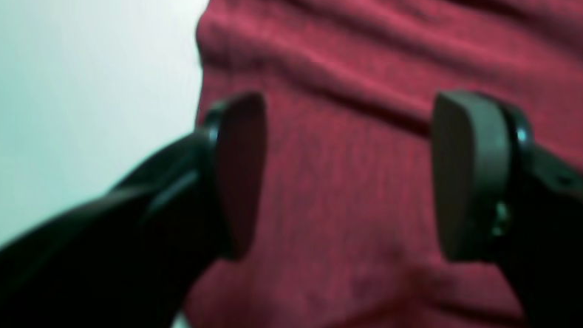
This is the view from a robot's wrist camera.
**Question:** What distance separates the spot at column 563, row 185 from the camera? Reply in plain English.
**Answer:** Around 69 millimeters.

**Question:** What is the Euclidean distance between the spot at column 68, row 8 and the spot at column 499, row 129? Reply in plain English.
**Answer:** Around 239 millimeters, point to point.

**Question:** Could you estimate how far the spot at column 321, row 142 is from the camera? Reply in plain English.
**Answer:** It's about 188 millimeters away.

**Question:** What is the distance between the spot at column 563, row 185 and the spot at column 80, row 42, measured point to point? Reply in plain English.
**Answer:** Close to 236 millimeters.

